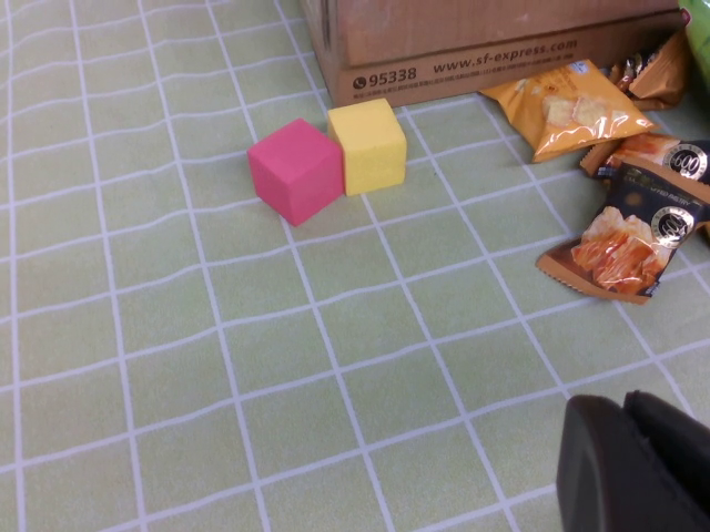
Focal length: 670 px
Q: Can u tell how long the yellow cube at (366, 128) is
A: 4.9 centimetres
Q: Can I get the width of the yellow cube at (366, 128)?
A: 3.4 centimetres
